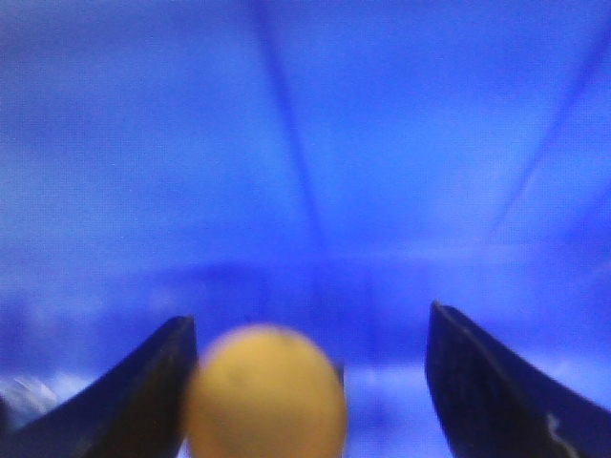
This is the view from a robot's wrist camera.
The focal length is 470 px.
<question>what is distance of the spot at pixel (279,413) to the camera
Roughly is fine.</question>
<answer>119 mm</answer>
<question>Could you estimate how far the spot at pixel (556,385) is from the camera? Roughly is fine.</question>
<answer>79 mm</answer>
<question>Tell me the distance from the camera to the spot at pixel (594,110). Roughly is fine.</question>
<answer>115 mm</answer>
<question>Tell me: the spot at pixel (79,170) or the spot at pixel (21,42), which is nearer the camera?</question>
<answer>The spot at pixel (21,42)</answer>
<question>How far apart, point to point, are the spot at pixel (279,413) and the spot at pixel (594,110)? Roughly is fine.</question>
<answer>107 mm</answer>
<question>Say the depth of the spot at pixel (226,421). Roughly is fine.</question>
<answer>119 mm</answer>
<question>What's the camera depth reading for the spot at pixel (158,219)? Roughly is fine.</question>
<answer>159 mm</answer>
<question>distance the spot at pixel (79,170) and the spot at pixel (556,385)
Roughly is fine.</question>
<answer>124 mm</answer>
